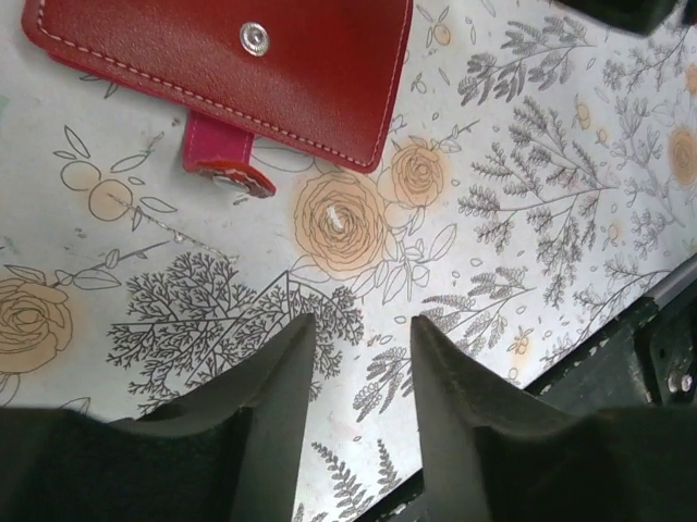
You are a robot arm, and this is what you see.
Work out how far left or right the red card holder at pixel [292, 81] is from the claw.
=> left: 23 millimeters
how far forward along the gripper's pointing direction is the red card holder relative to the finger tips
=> approximately 60 millimeters
